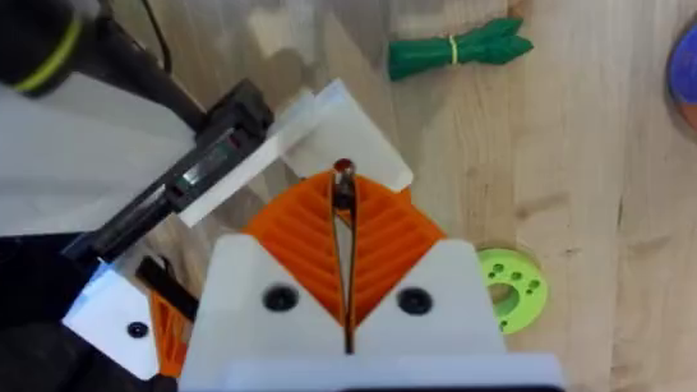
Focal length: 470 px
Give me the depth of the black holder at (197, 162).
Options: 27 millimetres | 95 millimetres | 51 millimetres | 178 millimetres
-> 178 millimetres
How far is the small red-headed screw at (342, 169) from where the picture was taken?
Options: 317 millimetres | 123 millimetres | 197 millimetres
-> 197 millimetres
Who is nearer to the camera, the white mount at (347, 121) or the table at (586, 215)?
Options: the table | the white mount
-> the white mount
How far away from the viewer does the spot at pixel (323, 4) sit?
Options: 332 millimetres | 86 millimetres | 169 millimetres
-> 332 millimetres
